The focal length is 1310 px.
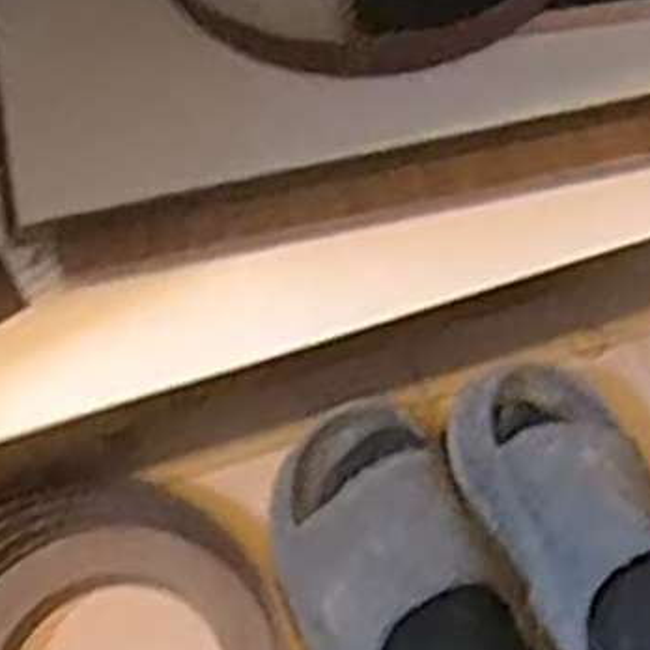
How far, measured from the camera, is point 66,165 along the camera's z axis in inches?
27.47

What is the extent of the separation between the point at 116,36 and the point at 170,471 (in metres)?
0.25

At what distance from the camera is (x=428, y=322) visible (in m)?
0.68

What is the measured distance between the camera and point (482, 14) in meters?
0.69

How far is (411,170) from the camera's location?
713mm

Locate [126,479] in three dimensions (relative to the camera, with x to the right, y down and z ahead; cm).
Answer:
(-11.3, 8.8, 75.7)

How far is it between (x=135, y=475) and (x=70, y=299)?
119mm

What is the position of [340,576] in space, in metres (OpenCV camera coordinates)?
(0.009, 0.132, 0.692)

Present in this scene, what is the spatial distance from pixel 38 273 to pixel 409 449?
0.724ft

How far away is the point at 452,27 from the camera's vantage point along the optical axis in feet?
2.26

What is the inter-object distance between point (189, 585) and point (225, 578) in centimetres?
2.0

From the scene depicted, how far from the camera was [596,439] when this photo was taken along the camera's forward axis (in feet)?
2.32

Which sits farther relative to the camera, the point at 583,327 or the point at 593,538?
the point at 583,327

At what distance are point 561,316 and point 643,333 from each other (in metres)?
0.05

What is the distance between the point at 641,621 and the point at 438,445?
150 mm

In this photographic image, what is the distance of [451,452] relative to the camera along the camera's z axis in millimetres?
741

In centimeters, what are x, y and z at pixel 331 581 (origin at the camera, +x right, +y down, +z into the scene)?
(0.4, 13.6, 69.6)

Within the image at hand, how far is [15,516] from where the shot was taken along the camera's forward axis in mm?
737

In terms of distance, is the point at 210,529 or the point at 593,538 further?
the point at 210,529

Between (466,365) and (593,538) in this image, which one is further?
(466,365)

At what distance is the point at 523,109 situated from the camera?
0.71 m
